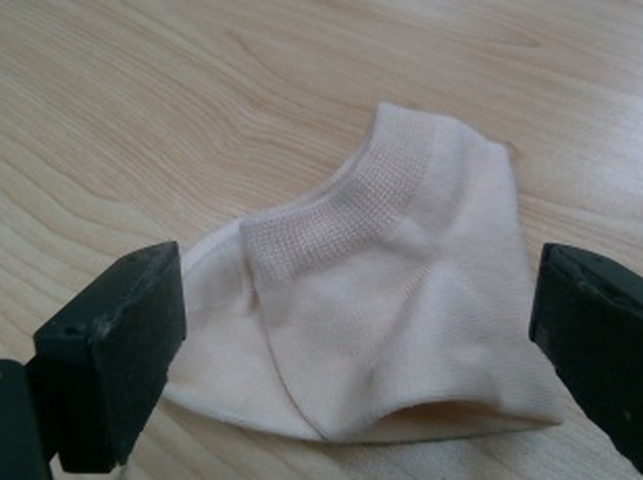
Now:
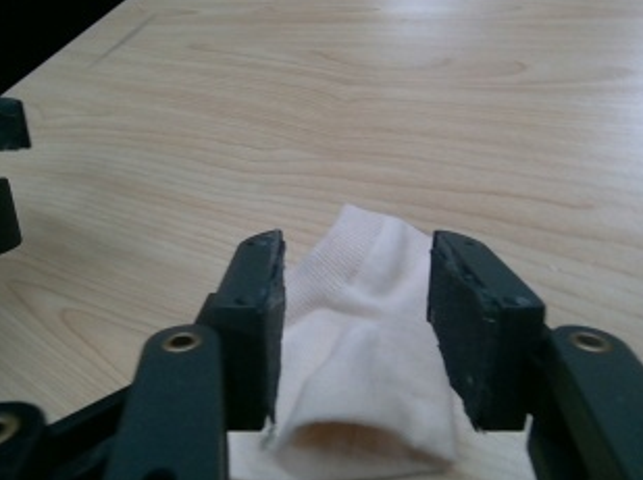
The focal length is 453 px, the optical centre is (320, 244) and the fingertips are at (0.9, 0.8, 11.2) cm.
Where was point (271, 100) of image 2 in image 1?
[140, 103]
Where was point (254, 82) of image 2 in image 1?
[130, 60]
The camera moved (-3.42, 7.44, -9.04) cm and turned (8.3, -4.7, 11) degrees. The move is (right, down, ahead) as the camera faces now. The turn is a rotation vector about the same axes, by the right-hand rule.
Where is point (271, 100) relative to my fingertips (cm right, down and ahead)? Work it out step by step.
Match in image 1: (140, 103)
Lens distortion: small
Without the rotation = (140, 103) rotated by (-8.3, 4.7, -11) degrees = (170, 206)
Parallax in y = 206 - 100 = 106 px
Pixels from centre = 206 - 244 = -38 px
Depth = (focal length * move down - pixels from centre * move ahead) / parallax = (453 * 7.44 - (-38) * (-9.04)) / 106 = (3370.32 - 343.52) / 106 = 3026.8 / 106 = 28.6 cm
Right of the camera = (x - centre x) * depth / focal length = (271 - 320) * 28.6 / 453 = -3.1 cm
Down from the camera = (y - centre y) * depth / focal length = (100 - 244) * 28.6 / 453 = -9.1 cm
From the fingertips = (right, down, depth) - fingertips = (-3.1, -9.1, 28.6) - (0.9, 0.8, 11.2) = (-4.0, -9.9, 17.4) cm
Is that point where the fingertips would close? no
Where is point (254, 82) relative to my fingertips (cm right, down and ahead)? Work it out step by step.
Match in image 1: (130, 60)
Lens distortion: small
Without the rotation = (130, 60) rotated by (-8.3, 4.7, -11) degrees = (156, 170)
Parallax in x = 156 - 254 = -98 px
Pixels from centre = 156 - 320 = -164 px
Depth = (focal length * move right - pixels from centre * move ahead) / parallax = (453 * (-3.42) - (-164) * (-9.04)) / (-98) = (-1549.26 - 1482.56) / (-98) = -3031.82 / (-98) = 30.9 cm
Right of the camera = (x - centre x) * depth / focal length = (254 - 320) * 30.9 / 453 = -4.5 cm
Down from the camera = (y - centre y) * depth / focal length = (82 - 244) * 30.9 / 453 = -11.1 cm
From the fingertips = (right, down, depth) - fingertips = (-4.5, -11.1, 30.9) - (0.9, 0.8, 11.2) = (-5.4, -11.9, 19.7) cm
Is that point where the fingertips would close? no
